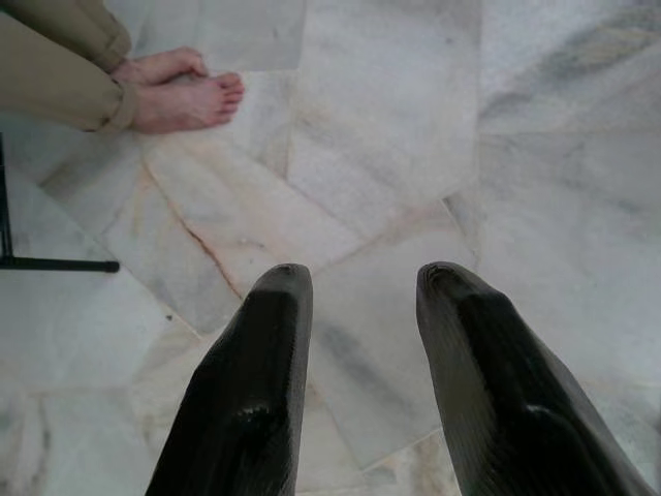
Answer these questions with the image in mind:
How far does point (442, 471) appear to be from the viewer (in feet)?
2.160

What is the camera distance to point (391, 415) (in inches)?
26.69

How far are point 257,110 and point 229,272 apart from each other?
12.26 inches

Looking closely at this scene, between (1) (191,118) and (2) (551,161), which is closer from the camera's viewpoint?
(2) (551,161)

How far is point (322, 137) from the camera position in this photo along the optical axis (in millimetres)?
760

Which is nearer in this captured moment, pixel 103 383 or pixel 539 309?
pixel 539 309

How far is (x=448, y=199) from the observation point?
69.9 centimetres

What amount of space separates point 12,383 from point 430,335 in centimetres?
105.4

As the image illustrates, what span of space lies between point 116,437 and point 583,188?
36.83 inches

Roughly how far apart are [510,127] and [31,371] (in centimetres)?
102.3

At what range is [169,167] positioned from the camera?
0.827m

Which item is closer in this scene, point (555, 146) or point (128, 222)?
point (555, 146)

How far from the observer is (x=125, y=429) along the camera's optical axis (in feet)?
2.611

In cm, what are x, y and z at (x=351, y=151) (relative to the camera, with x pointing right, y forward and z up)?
(2.8, 74.5, 17.5)

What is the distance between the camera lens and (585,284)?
64.5 centimetres

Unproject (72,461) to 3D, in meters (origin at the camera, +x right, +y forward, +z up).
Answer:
(-0.509, 0.813, -0.408)

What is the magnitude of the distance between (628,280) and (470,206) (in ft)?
0.838

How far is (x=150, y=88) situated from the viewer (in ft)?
2.567

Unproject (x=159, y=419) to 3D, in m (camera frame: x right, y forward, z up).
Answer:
(-0.326, 0.779, -0.312)

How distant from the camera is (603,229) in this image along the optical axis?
2.122 feet

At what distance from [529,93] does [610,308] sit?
366mm
